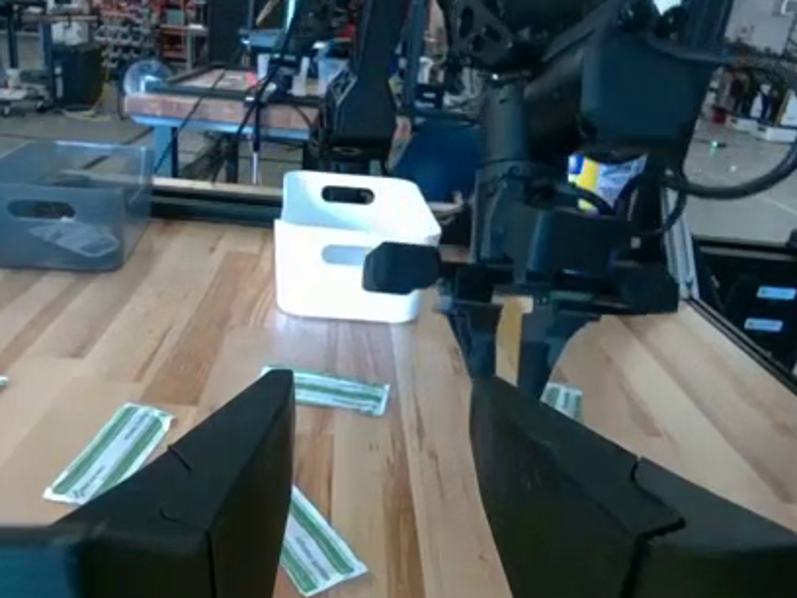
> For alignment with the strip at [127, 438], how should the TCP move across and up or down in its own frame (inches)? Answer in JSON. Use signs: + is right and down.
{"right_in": -5.3, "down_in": 5.9}
